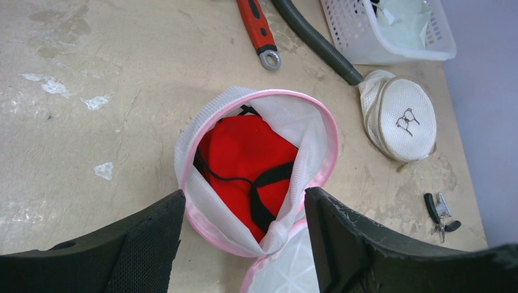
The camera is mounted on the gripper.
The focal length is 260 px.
If the end effector travels 100mm straight along where it's pointed, does it stop short of the white basket seen at [362, 44]? (Y/N) -> Y
Left of the end effector or right of it, where's the black hose seen at [321, 46]? Reply in plain English. -> Right.
How far must you still advance to be level with the black hose seen at [321, 46]? Reply in plain English. -> 335mm.
